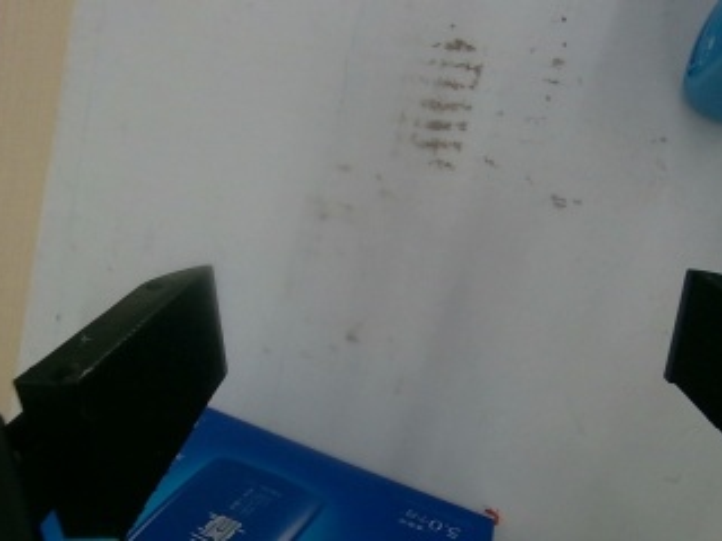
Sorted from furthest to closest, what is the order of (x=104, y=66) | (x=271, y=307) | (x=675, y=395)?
1. (x=104, y=66)
2. (x=271, y=307)
3. (x=675, y=395)

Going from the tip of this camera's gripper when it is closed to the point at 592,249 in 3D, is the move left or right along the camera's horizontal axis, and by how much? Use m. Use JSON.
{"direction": "right", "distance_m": 0.108}

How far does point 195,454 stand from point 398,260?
0.158 meters

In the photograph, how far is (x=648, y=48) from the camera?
243 millimetres

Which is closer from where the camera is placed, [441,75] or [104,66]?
[441,75]

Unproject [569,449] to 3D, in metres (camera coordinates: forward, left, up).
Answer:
(0.269, -0.119, -0.102)

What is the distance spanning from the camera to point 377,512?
26.8 cm

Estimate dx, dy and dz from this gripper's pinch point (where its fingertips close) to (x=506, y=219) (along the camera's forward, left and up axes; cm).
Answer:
(15.7, -6.4, 3.6)

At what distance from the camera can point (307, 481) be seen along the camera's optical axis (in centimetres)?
28.1

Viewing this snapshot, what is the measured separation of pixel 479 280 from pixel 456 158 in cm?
7.1

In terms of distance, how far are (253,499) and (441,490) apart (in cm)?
11.1

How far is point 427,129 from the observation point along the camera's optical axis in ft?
0.916

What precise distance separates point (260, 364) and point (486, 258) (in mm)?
158

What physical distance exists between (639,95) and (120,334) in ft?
0.885

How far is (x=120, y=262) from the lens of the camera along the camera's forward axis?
347 mm

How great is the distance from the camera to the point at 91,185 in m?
0.350

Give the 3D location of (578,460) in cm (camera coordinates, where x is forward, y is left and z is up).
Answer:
(26.8, -12.3, -10.8)

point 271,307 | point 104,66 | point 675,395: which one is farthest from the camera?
point 104,66

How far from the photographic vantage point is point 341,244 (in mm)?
299

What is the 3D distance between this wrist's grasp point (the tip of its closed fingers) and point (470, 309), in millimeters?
174

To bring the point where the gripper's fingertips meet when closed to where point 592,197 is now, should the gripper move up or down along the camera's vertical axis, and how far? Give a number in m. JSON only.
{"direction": "up", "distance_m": 0.047}

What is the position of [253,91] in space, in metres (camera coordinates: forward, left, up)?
(0.309, 0.066, 0.111)

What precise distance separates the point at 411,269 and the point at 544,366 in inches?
3.68

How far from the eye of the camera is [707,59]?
0.688 feet

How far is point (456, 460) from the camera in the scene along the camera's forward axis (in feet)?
0.946

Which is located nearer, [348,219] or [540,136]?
[540,136]
